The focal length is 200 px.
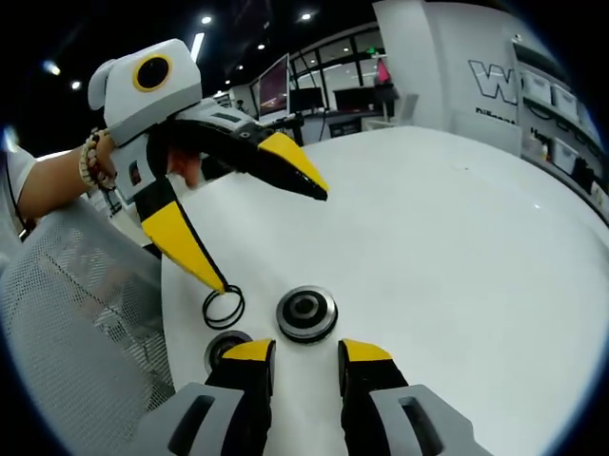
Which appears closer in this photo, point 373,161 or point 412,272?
point 412,272

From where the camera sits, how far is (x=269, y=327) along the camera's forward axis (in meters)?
0.143

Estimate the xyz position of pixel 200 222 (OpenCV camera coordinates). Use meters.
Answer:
(-0.178, -0.029, 0.302)

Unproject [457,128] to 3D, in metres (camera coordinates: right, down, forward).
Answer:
(0.861, -0.641, 0.783)

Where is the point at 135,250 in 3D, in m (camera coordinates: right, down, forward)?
(-0.252, 0.015, 0.217)

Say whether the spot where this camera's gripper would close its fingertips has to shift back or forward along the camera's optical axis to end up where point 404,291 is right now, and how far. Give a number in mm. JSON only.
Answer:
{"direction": "forward", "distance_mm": 21}

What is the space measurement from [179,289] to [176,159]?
14.0 cm

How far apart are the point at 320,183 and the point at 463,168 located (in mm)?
438

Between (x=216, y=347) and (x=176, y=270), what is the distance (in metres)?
0.151

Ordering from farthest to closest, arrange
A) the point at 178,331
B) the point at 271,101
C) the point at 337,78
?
the point at 337,78 → the point at 271,101 → the point at 178,331

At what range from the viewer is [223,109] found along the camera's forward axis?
0.357 feet

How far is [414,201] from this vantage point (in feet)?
0.814

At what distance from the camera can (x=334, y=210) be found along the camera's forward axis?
0.258 meters

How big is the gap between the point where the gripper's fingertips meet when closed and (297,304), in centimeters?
2.2

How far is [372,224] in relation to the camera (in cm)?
22.2

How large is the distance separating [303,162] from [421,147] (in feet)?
1.785

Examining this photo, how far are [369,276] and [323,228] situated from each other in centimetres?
8.7

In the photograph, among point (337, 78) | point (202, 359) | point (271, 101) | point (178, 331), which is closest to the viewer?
point (202, 359)

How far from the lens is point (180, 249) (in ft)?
0.238

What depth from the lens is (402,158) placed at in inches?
15.79

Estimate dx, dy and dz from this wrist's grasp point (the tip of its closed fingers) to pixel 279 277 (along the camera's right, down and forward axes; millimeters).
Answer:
(-30, -27, 56)

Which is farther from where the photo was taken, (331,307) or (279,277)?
(279,277)

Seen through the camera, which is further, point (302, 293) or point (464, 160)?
point (464, 160)

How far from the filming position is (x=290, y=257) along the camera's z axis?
200 millimetres

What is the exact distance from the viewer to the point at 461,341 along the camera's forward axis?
0.099 meters

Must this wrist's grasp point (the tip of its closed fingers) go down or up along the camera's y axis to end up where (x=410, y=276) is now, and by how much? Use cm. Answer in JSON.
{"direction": "up", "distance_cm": 3.0}

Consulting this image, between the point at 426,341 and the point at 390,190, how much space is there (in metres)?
0.228
